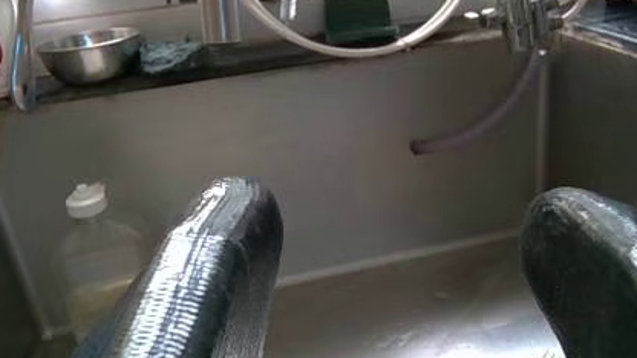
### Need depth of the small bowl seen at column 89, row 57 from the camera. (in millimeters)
502 millimeters

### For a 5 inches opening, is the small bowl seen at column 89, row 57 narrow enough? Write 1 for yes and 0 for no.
1

